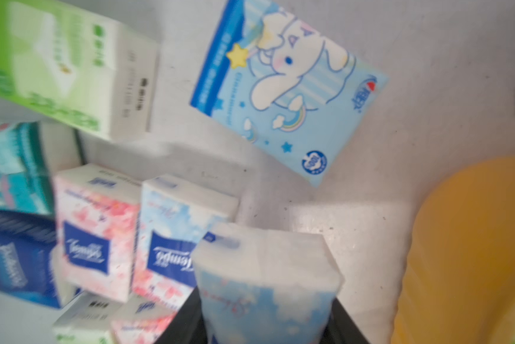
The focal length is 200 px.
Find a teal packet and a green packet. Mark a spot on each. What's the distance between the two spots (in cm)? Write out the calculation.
Teal packet: pixel (284, 86), depth ≈ 8.5 cm
Green packet: pixel (73, 65), depth ≈ 9.1 cm
Offset across the image ≈ 9.7 cm
Depth offset = 9.1 − 8.5 = 0.6 cm
Distance = √(offset across the image² + depth offset²) = √(9.7² + 0.6²) = 9.7 cm
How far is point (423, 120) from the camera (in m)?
0.103
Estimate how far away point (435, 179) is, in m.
0.110
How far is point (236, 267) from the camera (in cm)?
6.1
